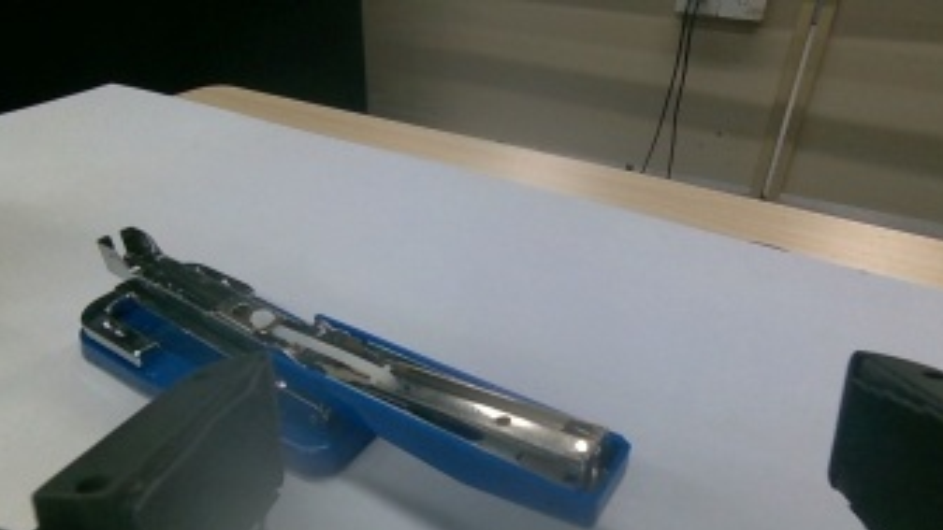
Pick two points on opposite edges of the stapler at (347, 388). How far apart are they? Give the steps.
Real size ≈ 4.8 cm
Edge pixels: (310, 476), (370, 334)
Apparent size = √((370 - 310)² + (476 - 334)²) = 154 px
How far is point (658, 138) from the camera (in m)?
1.394
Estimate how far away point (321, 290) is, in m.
0.274
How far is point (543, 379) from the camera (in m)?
0.227
